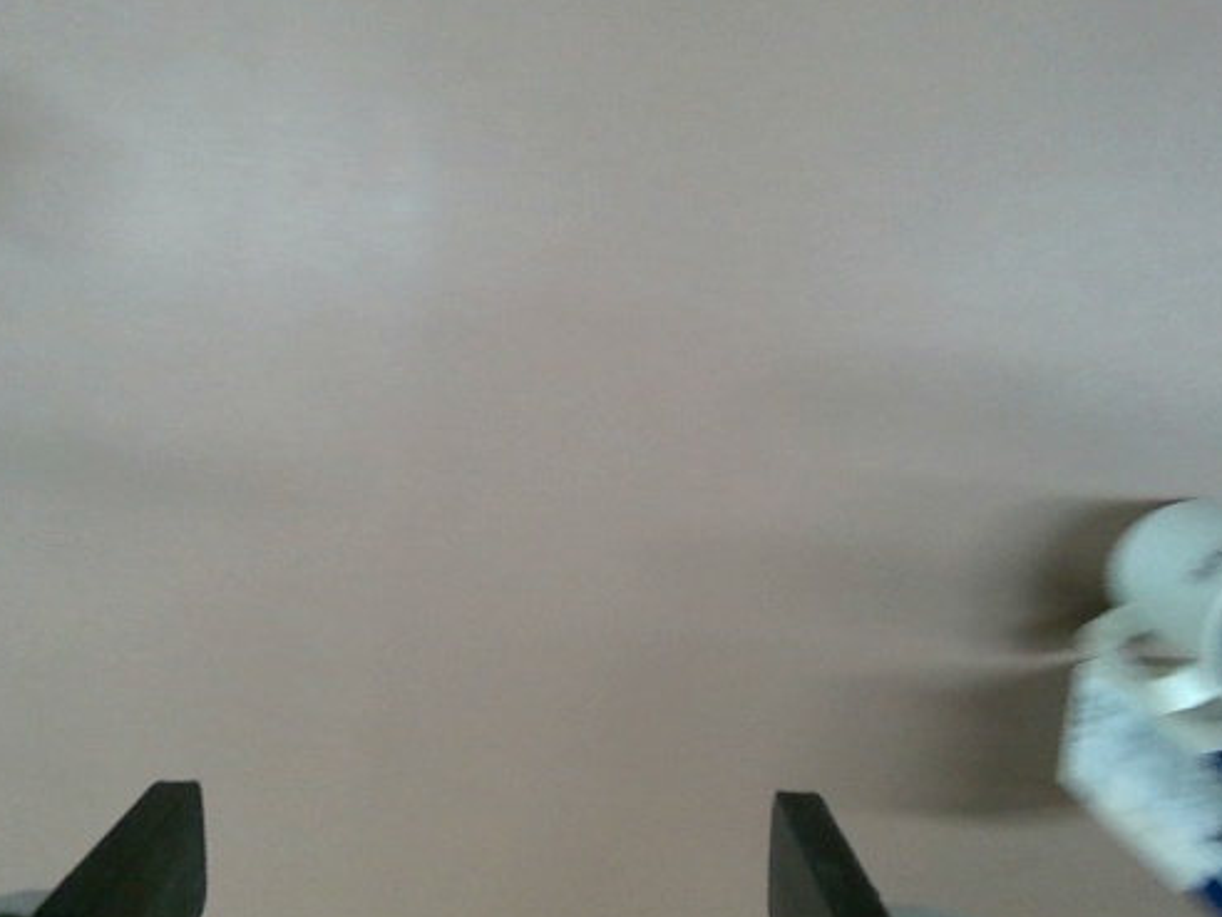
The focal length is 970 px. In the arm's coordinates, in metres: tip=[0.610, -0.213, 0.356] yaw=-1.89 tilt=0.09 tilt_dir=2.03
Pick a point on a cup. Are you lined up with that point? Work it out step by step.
Cup: pixel (1205, 580)
Where the gripper would land: (575, 494)
Gap right in the picture ≈ 0.284 m
Gap up in the picture ≈ -0.029 m
Picture right, in the arm's axes = (cos(yaw), sin(yaw)) = (cos(-1.89), sin(-1.89)) = (-0.314, -0.949)
Picture up, in the arm's axes = (-sin(yaw), cos(yaw)) = (0.949, -0.314)
Move = gap right × picture right + gap up × picture up = 0.284 × (-0.314, -0.949) + (-0.029) × (0.949, -0.314) = (-0.117, -0.260) m
New position = tip + move = (0.610, -0.213) + (-0.117, -0.260) = (0.493, -0.473) m
Distance to move = √((-0.117)² + (-0.260)²) = 0.285 m
Lined up (within 0.02 m)? 0.285 ≥ 0.02, so no
